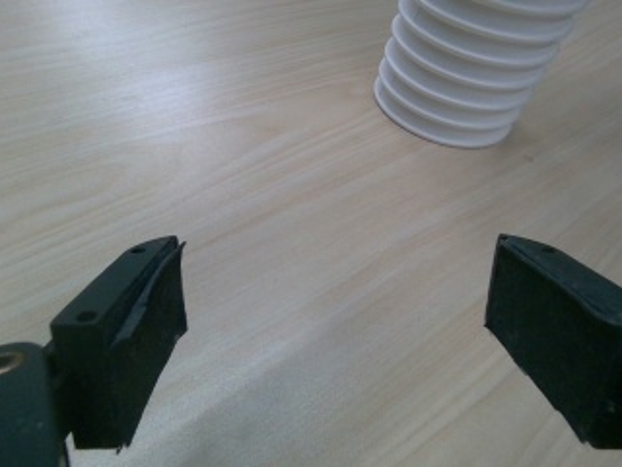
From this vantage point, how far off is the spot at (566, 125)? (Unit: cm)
28.2 cm
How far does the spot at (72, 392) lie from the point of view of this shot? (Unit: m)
0.064 m
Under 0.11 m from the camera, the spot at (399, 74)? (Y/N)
N
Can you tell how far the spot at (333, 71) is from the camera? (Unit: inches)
11.1 in
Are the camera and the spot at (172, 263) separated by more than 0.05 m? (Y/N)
Y
